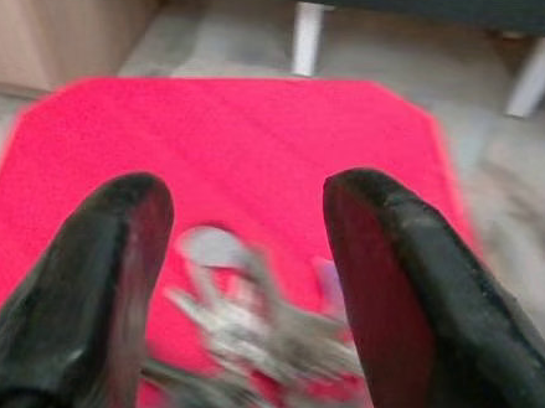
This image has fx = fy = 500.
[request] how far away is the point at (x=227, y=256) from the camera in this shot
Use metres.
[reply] about 0.226 m
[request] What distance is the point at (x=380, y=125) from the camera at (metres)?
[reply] about 0.303 m
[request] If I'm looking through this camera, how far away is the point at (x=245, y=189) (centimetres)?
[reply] about 25.9 cm
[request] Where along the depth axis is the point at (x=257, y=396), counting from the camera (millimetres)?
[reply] about 184 mm
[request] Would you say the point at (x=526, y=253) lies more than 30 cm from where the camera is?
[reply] yep
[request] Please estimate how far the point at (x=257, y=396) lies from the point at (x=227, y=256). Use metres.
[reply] about 0.065 m
